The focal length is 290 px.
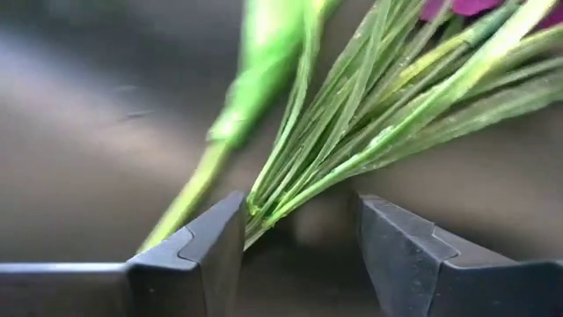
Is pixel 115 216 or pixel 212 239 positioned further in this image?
pixel 115 216

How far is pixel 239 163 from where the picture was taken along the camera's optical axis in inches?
4.80

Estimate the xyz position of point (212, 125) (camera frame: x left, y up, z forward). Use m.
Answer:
(0.030, 0.013, 0.128)

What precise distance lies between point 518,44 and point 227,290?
0.124m

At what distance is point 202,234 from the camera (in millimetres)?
68

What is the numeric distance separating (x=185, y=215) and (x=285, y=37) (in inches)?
3.32

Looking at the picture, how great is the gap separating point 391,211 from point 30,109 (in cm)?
18.9

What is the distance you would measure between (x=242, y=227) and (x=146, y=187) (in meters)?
0.063

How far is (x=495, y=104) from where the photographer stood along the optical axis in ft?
0.328

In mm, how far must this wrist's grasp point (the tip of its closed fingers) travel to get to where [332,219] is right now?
12

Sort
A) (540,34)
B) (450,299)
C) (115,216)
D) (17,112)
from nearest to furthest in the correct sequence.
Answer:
(450,299), (540,34), (115,216), (17,112)

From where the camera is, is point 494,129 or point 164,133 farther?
point 164,133

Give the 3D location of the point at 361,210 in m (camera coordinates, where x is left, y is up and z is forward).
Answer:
(-0.028, -0.018, 0.096)

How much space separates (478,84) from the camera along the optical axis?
10.1 cm

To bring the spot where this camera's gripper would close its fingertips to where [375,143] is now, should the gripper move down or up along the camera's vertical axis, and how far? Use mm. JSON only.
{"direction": "up", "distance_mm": 23}

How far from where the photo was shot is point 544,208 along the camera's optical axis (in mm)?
98

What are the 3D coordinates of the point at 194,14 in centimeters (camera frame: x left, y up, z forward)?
(4.2, 7.0, 14.0)

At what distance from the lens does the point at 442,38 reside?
0.108m

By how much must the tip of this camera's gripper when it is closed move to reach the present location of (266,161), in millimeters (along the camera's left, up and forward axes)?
(16, 16, 10)

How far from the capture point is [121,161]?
13.6cm

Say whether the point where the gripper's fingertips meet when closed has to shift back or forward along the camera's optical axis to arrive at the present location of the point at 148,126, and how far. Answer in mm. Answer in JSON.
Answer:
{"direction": "forward", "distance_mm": 27}

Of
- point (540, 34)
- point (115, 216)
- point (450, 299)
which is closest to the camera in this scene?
point (450, 299)

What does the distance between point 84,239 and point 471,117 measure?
0.173 m

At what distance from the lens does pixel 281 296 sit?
0.361 feet

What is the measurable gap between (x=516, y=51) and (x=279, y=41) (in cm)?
8.4

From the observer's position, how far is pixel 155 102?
13.7 cm

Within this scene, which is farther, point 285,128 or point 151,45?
point 151,45
